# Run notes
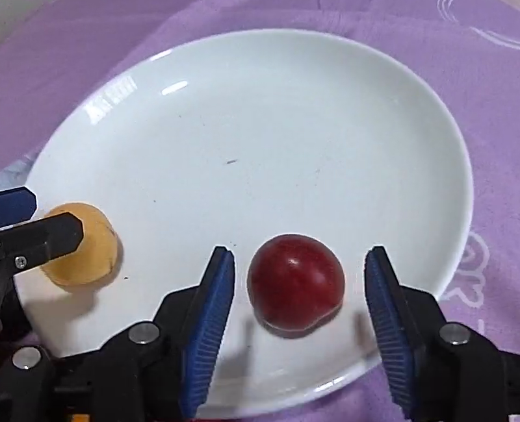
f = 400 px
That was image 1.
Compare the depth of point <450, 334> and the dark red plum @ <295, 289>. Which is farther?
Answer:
dark red plum @ <295, 289>
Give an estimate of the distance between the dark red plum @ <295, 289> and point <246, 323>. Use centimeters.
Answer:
4.4
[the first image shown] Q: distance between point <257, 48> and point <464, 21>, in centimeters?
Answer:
20.5
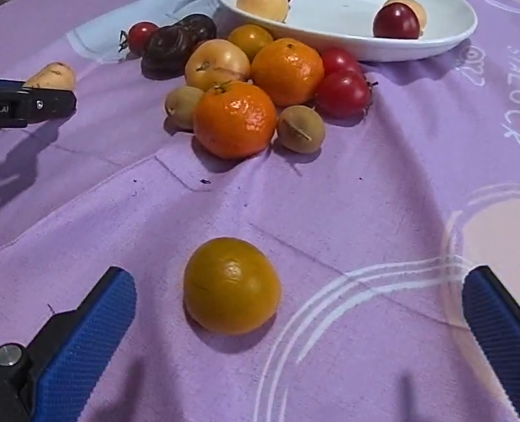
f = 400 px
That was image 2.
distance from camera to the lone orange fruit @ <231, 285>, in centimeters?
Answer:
14.3
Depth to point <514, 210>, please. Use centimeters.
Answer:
20.0
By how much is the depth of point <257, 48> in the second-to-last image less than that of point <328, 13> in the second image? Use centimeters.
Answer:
8.5
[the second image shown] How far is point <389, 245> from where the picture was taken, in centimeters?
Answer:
19.0
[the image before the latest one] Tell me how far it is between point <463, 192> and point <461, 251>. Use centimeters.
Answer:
3.2
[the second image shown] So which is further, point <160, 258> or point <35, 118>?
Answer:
point <35, 118>
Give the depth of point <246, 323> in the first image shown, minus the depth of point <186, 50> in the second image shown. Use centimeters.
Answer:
-10.0
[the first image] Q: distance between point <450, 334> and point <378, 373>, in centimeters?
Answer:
10.2
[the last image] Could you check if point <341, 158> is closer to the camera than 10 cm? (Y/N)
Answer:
N
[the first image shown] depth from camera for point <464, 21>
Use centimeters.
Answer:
30.9
